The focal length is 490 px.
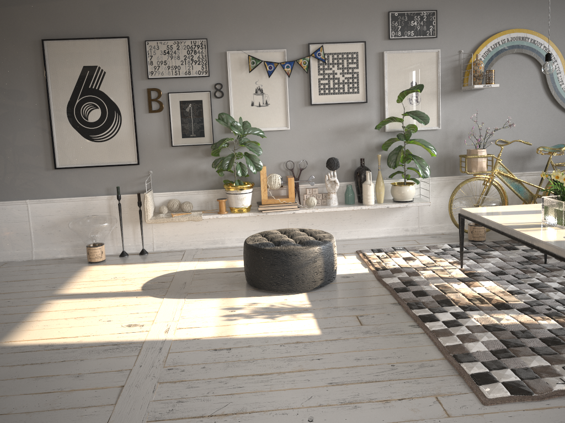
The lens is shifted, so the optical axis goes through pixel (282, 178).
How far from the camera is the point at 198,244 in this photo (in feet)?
16.3

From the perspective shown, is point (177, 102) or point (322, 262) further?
point (177, 102)

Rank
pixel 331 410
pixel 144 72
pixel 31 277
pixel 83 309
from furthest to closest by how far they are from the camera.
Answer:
pixel 144 72 > pixel 31 277 > pixel 83 309 > pixel 331 410

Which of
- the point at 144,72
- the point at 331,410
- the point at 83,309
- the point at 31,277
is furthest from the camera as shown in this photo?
the point at 144,72

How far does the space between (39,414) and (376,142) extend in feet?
12.3

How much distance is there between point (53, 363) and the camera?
8.70 ft

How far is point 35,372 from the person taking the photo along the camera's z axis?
101 inches

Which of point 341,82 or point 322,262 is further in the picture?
point 341,82

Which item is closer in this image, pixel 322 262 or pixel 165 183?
pixel 322 262

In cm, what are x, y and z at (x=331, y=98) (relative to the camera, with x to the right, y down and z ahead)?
(49, -80, 489)

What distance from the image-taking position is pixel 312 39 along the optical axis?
483cm

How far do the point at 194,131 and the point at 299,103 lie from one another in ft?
3.56

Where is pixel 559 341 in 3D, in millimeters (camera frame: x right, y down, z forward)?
(1471, 866, 2590)

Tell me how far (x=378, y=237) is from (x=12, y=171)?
12.1ft

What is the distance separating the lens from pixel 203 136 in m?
4.84

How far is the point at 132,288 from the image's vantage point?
3.83 m

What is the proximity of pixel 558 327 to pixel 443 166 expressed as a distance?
252 centimetres

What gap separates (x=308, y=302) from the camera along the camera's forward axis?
11.1 ft

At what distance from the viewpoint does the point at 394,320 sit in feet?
9.88

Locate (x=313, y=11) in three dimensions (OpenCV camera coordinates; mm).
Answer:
(301, -1645, 4803)

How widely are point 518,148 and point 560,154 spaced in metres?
0.38

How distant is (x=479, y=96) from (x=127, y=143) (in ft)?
11.8

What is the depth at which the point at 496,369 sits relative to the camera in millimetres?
2334
